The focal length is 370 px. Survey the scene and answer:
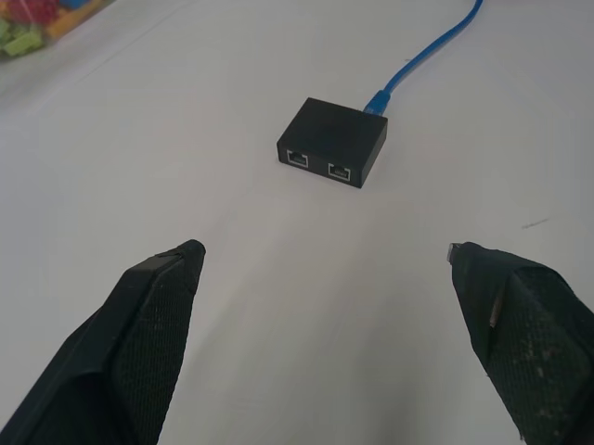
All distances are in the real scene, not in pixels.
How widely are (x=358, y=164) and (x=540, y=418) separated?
17.2cm

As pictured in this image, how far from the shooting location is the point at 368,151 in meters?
0.226

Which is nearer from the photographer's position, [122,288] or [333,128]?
[122,288]

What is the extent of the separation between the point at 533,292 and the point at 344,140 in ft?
0.587

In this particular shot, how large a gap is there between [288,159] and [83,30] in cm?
35.4

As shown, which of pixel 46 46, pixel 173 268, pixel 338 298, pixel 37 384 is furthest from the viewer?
pixel 46 46

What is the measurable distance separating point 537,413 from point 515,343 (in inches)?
0.48

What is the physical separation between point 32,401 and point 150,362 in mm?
19

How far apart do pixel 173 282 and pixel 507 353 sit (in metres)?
0.071

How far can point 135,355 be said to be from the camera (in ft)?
0.208

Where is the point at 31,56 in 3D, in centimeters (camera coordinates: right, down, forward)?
(-29.8, -18.9, 40.5)

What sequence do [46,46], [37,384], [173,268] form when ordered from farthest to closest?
[46,46], [173,268], [37,384]

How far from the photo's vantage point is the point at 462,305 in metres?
0.098

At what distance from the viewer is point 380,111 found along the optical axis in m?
0.256

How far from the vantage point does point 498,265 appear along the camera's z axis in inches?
3.01

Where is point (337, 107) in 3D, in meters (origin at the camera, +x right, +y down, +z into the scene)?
(0.027, -0.080, 0.249)

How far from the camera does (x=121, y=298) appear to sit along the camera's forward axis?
0.224 feet

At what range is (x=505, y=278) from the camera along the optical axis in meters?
0.074

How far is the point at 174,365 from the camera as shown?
80 mm

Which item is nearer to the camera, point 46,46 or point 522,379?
point 522,379

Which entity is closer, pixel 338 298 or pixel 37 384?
pixel 37 384

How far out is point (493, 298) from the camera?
0.077 meters

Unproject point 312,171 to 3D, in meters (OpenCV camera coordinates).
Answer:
(0.010, -0.035, 0.242)
